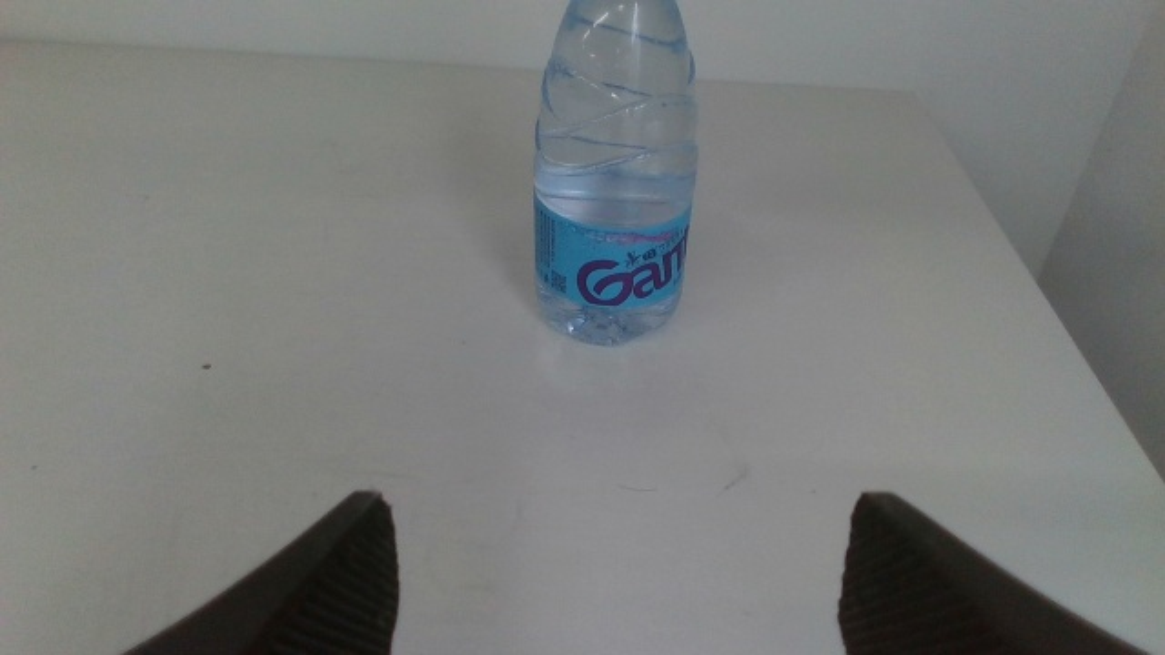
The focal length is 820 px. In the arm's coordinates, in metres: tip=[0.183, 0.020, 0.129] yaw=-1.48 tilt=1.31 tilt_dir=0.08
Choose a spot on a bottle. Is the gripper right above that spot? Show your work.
Bottle: at (616, 119)
Where the gripper would land: below the picture
Gap right in the picture ≈ 0.006 m
Gap up in the picture ≈ 0.205 m
Picture right, in the arm's axes = (cos(yaw), sin(yaw)) = (cos(-1.48), sin(-1.48)) = (0.091, -0.996)
Picture up, in the arm's axes = (-sin(yaw), cos(yaw)) = (0.996, 0.091)
Move = gap right × picture right + gap up × picture up = 0.006 × (0.091, -0.996) + 0.205 × (0.996, 0.091) = (0.205, 0.013) m
Goal = tip + move = (0.183, 0.020) + (0.205, 0.013) = (0.388, 0.033) m
Length of the move = √(0.205² + 0.013²) = 0.205 m
Lined up (within 0.02 m)? 0.205 ≥ 0.02, so no
